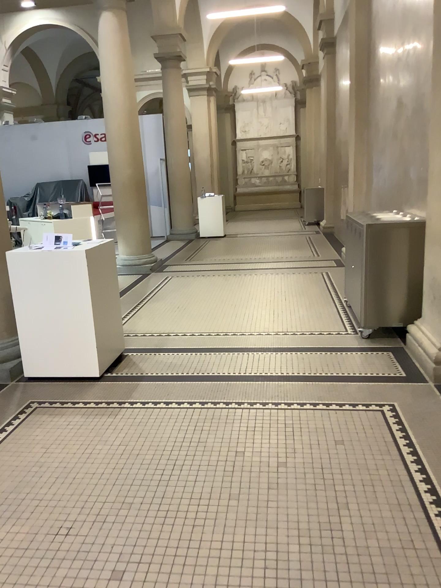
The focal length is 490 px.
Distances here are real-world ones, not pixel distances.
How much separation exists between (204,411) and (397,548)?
1470mm

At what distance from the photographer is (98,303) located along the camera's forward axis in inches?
144

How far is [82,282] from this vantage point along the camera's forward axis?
352 cm

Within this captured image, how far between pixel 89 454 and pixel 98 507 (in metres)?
0.47

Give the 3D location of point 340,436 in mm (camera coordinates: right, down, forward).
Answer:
(673, 832, 2727)

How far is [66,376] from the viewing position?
3699 millimetres

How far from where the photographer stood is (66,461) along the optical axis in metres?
2.61

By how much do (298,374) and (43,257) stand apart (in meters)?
2.05

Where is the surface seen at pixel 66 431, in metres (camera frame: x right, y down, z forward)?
(-0.92, 0.87, 2.93)

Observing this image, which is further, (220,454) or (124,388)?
(124,388)

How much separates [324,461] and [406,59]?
12.1ft

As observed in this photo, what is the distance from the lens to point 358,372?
3.59 meters

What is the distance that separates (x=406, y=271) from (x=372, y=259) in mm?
298

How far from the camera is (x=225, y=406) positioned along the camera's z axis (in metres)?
3.17

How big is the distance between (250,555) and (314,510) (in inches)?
15.0

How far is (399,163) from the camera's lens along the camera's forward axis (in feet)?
15.8

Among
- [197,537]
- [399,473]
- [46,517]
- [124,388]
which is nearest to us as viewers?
[197,537]

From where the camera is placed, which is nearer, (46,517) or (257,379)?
(46,517)

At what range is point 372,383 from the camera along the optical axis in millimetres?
3391

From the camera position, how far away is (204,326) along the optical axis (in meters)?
4.80

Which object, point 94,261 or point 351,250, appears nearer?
point 94,261

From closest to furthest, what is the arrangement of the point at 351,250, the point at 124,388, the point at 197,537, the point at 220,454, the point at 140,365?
the point at 197,537
the point at 220,454
the point at 124,388
the point at 140,365
the point at 351,250

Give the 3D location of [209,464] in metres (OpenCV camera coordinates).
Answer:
(-0.05, 0.92, 2.54)
